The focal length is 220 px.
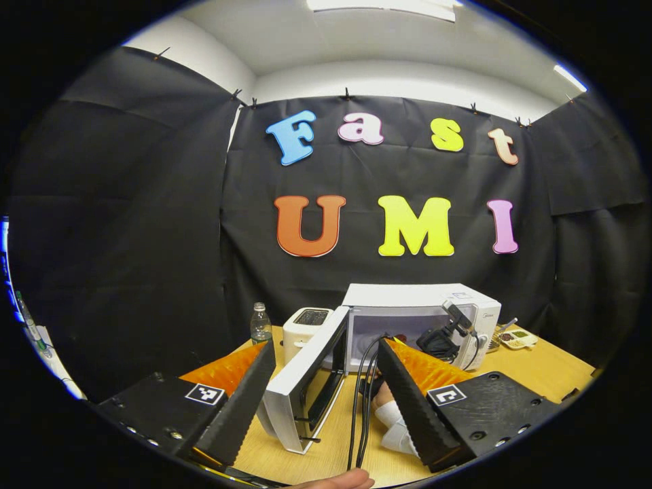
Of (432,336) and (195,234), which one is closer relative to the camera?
(432,336)

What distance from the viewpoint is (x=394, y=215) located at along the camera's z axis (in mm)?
870

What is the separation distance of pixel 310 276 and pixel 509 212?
38.98 inches

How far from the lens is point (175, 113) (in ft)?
1.85

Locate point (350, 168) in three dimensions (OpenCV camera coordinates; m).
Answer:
(0.105, -0.381, 0.904)

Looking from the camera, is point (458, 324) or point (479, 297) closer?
point (458, 324)

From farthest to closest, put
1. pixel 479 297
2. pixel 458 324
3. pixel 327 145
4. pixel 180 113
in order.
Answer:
pixel 327 145 → pixel 180 113 → pixel 479 297 → pixel 458 324

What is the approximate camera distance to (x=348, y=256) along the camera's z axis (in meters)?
0.87

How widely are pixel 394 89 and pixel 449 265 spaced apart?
116.6cm

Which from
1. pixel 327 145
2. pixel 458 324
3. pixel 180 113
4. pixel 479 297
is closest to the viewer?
pixel 458 324

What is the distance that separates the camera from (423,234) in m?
0.84

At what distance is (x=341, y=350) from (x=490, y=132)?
1.35m

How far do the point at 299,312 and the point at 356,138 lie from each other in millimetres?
876

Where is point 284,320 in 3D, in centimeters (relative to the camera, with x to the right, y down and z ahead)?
(-18.0, 37.3, 88.1)

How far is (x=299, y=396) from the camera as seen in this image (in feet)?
0.60

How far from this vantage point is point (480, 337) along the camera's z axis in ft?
1.21

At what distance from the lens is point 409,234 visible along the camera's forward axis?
852 millimetres

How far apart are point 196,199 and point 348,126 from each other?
0.79 m

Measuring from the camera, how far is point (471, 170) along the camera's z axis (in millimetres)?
804

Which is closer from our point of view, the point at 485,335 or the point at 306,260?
the point at 485,335

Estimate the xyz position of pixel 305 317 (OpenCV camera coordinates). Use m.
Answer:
(-0.056, 0.229, 0.568)

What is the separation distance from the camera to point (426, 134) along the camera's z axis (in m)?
0.86

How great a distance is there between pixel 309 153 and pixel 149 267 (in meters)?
0.86
